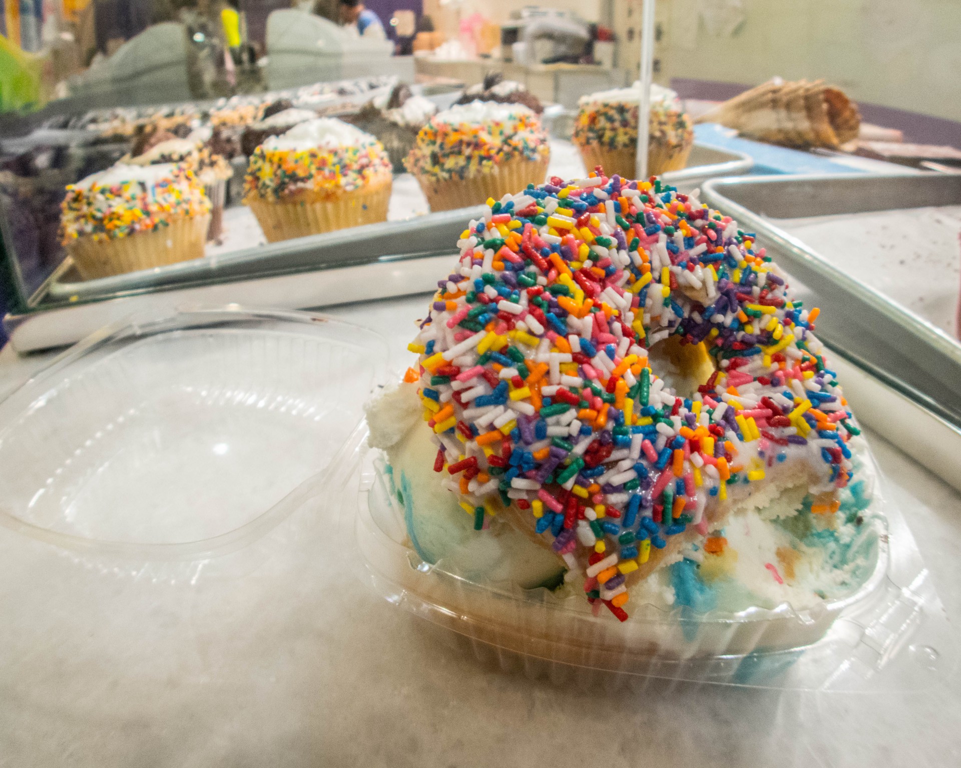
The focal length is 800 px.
[request] In the real world, how long is the sprinkle-topped cupcake at column 133, row 219?
A. 5.2 inches
B. 2.0 inches
C. 3.2 inches
D. 1.2 inches
[reply] C.
[request] Next: overall length of the paper cupcake wrapper at column 320, row 213.
A. 6.7 inches
B. 14.4 inches
C. 3.1 inches
[reply] C.
[request] How far away from the viewer does the paper cupcake wrapper at column 320, row 213 sit?
A. 10.6 inches
B. 18.7 inches
C. 32.9 inches
D. 57.9 inches
[reply] B.
